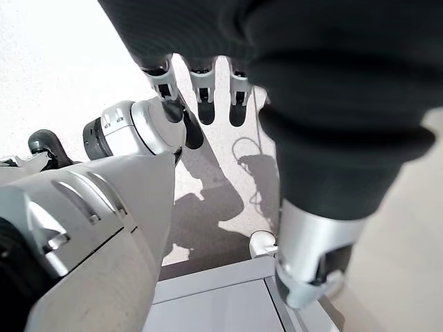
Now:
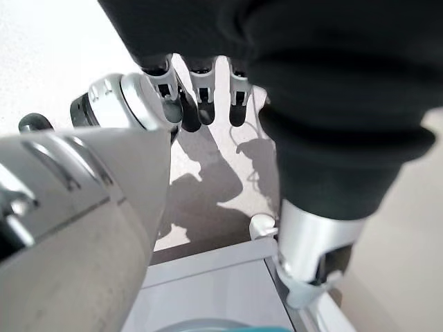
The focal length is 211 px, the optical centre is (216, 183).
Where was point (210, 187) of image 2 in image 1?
[211, 204]
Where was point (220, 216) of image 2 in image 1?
[220, 234]
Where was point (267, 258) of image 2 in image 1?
[267, 277]
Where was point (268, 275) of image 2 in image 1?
[268, 294]
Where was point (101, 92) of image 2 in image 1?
[113, 119]
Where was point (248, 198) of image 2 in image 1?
[249, 215]
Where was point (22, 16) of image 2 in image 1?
[38, 40]
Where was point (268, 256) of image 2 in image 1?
[268, 276]
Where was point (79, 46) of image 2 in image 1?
[91, 69]
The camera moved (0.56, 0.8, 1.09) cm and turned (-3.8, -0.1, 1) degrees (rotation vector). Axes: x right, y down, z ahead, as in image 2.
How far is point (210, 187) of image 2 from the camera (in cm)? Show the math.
Same point in image 1: (211, 204)
Lens distortion: small
Corrected for the turn = (211, 204) rotated by (3.8, 0.1, -1) degrees = (212, 190)
Disparity in y = 190 − 187 = 3 px, too small to triangulate
Estimated depth ≈ 69.9 cm
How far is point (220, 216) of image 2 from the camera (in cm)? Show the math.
Same point in image 1: (220, 234)
Lens distortion: small
Corrected for the turn = (220, 234) rotated by (3.8, 0.1, -1) degrees = (221, 219)
Disparity in y = 219 − 216 = 3 px, too small to triangulate
Estimated depth ≈ 73.7 cm
